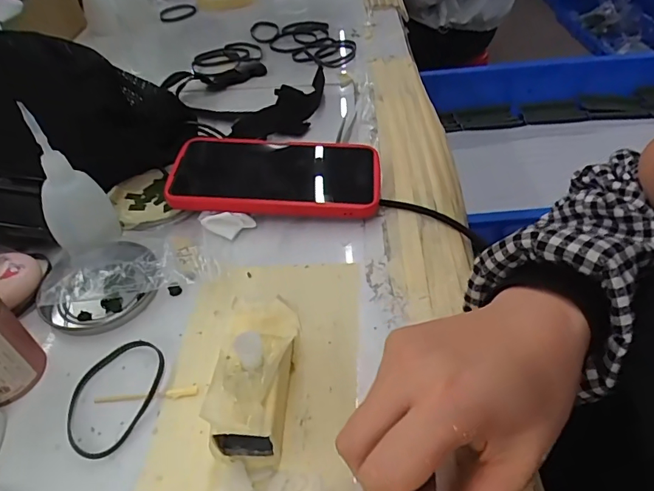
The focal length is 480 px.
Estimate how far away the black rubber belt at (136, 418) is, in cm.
27.5
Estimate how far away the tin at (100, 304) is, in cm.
32.8
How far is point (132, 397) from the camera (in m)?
0.27
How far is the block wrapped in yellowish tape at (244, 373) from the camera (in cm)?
25.9
